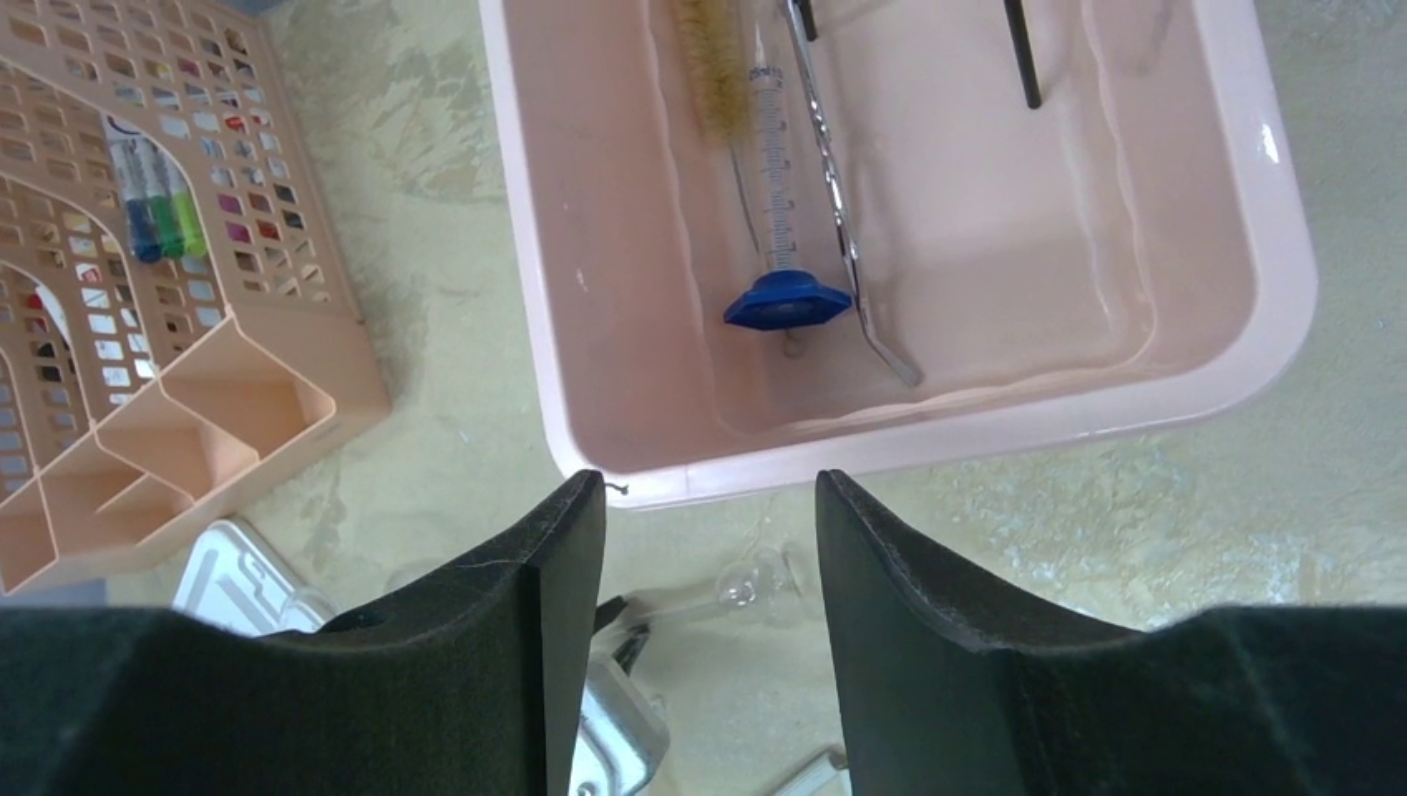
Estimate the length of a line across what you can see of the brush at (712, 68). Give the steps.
True size ≈ 3.1 cm
Opposite edges: (686, 74), (746, 62)
Apparent size = sqrt((746 - 686)^2 + (74 - 62)^2) = 61 px
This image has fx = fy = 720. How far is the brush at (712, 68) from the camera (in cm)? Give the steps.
Depth = focal length * true size / apparent size = 720 * 3.1 / 61 = 36.6 cm
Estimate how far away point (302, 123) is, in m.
0.51
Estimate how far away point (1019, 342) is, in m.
0.31
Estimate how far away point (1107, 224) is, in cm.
28.9
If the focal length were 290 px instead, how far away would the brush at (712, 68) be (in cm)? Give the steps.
Depth = focal length * true size / apparent size = 290 * 3.1 / 61 = 14.7 cm
